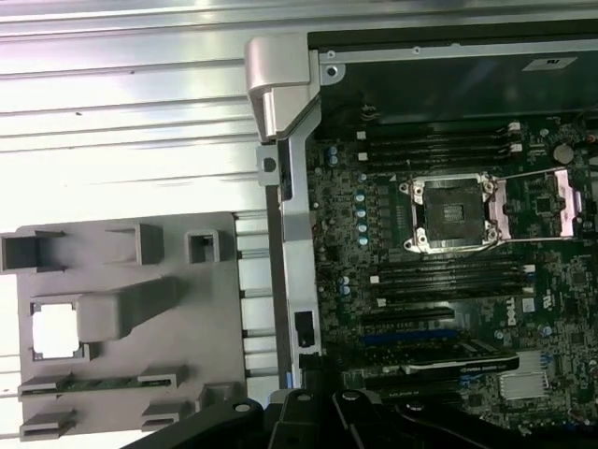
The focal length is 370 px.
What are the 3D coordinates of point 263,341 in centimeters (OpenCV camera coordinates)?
(-3.6, 11.3, 37.0)

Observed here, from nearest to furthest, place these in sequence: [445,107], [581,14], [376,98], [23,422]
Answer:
1. [376,98]
2. [445,107]
3. [23,422]
4. [581,14]

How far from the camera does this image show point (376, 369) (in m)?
0.29

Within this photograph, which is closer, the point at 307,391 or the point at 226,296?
the point at 307,391

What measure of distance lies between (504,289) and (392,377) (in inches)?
5.41

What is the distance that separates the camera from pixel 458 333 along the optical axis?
0.35 metres

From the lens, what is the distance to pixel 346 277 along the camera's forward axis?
0.35 m

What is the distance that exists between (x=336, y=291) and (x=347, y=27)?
27.4cm

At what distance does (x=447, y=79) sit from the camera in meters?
0.26

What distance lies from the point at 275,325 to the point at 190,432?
282 millimetres

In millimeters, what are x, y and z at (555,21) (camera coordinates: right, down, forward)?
(151, -121, 215)

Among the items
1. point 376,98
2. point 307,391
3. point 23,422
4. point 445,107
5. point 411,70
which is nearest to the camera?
point 307,391

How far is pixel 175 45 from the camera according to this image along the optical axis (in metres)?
0.38

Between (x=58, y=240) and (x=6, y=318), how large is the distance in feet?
0.31

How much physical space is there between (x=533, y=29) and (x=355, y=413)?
23.6cm

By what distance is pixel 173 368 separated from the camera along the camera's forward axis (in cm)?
35.6

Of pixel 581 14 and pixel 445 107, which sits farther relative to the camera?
pixel 581 14

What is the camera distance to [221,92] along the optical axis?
14.93 inches

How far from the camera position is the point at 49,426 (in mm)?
334

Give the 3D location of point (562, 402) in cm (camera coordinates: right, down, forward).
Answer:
(25.8, 17.0, 35.8)

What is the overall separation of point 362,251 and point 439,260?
0.250 ft

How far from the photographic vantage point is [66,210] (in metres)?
0.37

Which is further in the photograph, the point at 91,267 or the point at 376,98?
the point at 91,267
